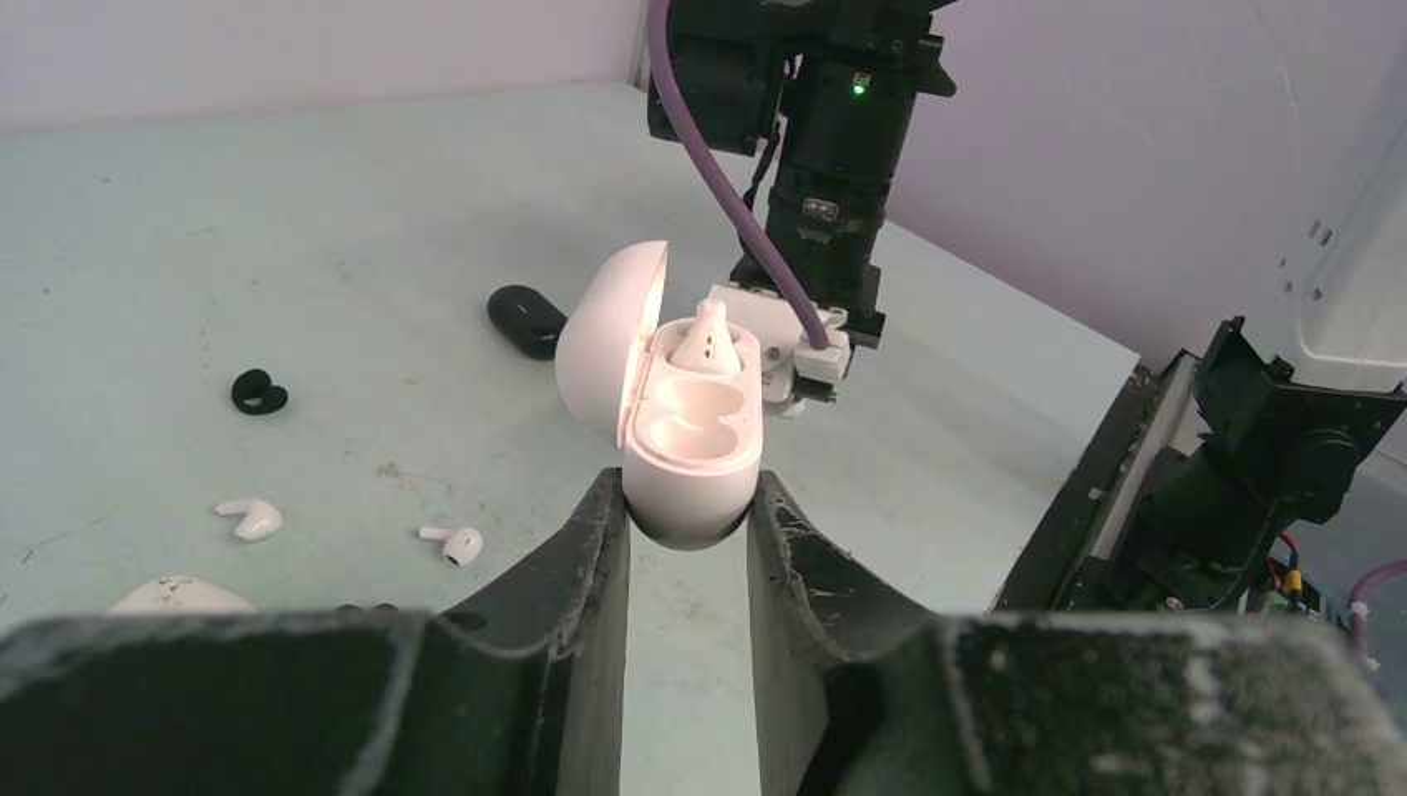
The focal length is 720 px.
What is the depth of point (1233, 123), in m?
0.607
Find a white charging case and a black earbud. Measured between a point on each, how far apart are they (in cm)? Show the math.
White charging case: at (676, 415), depth ≈ 12.6 cm
Black earbud: at (256, 397), depth ≈ 37.4 cm
Gap in the image plane ≈ 23.3 cm
Depth gap = 37.4 - 12.6 = 24.8 cm
Total distance = √(gap in the image plane² + depth gap²) = √(23.3² + 24.8²) = 34.0 cm
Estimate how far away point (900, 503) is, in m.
0.435
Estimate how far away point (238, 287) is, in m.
0.442
